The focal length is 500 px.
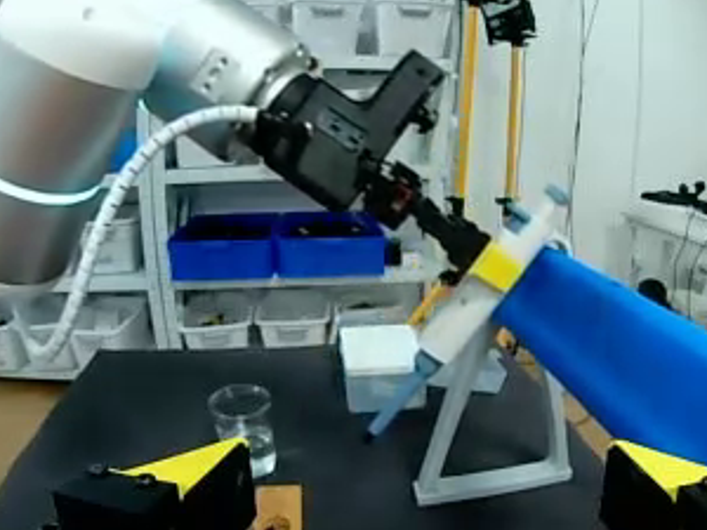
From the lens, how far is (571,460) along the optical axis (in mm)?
482

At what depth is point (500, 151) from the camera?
2375mm

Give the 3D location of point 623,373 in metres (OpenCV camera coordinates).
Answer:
(0.132, 0.054, 0.216)

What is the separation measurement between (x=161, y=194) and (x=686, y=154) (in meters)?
2.888

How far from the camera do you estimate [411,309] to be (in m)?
2.440

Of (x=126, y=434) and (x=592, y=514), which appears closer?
(x=592, y=514)

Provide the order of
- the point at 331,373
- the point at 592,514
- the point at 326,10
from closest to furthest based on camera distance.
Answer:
the point at 592,514
the point at 331,373
the point at 326,10

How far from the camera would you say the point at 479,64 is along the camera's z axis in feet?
7.380

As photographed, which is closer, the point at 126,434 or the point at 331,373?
the point at 126,434

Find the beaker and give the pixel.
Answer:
(243,425)

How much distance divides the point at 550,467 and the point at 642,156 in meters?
2.638

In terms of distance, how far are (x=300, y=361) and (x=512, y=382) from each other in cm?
32.0

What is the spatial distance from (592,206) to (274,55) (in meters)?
2.650

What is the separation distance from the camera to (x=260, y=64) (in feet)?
0.914

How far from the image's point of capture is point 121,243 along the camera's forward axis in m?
1.923

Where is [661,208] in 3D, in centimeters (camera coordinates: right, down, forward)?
(143.1, -27.7, 200.6)

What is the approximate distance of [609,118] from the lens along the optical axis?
7.932 feet

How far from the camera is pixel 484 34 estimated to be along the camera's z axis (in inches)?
86.35
